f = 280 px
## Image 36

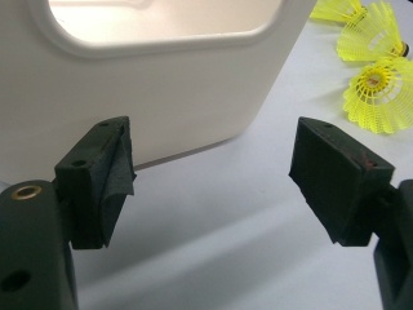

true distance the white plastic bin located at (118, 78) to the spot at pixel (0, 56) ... 3.6 cm
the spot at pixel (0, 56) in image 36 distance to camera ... 7.9 cm
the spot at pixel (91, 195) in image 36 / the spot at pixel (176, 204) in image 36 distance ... 8.7 cm
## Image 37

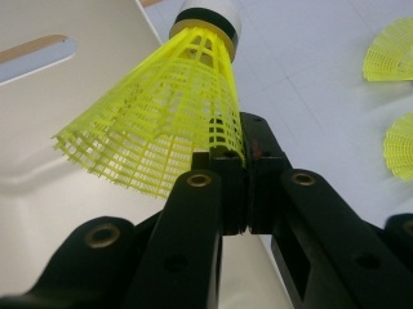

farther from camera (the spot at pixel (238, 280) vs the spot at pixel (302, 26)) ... the spot at pixel (302, 26)
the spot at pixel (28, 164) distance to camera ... 27.4 cm
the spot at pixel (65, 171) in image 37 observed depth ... 27.3 cm
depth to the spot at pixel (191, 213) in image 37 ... 6.6 cm
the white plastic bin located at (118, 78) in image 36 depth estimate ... 10.3 cm
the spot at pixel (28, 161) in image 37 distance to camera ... 27.5 cm
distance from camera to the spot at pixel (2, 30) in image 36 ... 7.3 cm
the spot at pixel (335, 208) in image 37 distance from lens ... 6.5 cm
